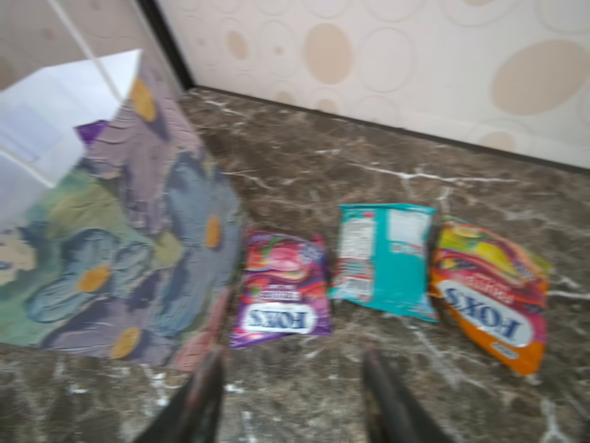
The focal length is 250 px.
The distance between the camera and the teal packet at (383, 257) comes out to 32.9cm.
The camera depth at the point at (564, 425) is 25.4cm.
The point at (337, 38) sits 45.3cm from the camera.
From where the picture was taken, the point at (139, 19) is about 58.0cm away.
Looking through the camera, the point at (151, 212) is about 19.3cm away.
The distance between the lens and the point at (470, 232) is 33.5cm.
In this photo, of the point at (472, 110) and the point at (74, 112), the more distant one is the point at (472, 110).
